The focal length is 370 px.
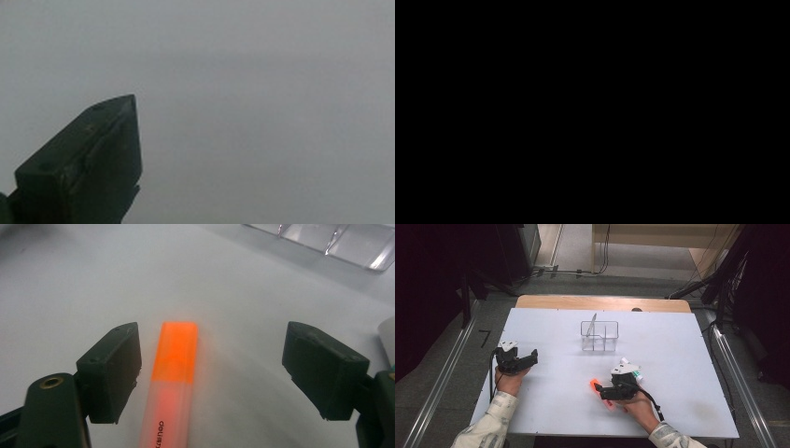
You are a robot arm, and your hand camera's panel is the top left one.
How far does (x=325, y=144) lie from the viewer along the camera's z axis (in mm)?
150

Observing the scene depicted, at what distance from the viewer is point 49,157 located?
69 millimetres

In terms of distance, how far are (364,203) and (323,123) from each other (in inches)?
1.49

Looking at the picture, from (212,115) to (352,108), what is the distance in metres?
0.064

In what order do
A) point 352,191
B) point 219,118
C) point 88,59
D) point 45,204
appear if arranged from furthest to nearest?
point 88,59
point 219,118
point 352,191
point 45,204

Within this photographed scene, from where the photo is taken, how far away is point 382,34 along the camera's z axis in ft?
0.606

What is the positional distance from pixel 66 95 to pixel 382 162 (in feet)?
0.458

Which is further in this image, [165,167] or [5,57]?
[5,57]

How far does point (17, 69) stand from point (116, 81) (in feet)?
0.151

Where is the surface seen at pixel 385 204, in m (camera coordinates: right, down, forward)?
(0.074, 0.036, 0.134)

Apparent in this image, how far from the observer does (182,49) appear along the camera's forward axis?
0.182 metres

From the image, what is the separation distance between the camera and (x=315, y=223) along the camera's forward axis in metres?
0.132

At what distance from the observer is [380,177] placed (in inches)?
5.53

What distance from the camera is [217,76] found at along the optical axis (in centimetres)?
17.2

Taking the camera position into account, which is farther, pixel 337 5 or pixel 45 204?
pixel 337 5

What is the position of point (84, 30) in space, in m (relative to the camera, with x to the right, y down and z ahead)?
(-0.055, -0.040, 0.191)

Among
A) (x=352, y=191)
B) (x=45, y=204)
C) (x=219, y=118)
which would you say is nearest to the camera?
(x=45, y=204)

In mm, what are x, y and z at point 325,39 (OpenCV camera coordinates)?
(67, -38, 184)

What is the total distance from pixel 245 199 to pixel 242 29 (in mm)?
92

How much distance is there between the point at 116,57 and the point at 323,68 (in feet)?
0.329

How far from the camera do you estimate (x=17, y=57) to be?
182 mm

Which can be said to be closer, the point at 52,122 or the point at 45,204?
the point at 45,204

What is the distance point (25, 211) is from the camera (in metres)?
0.066
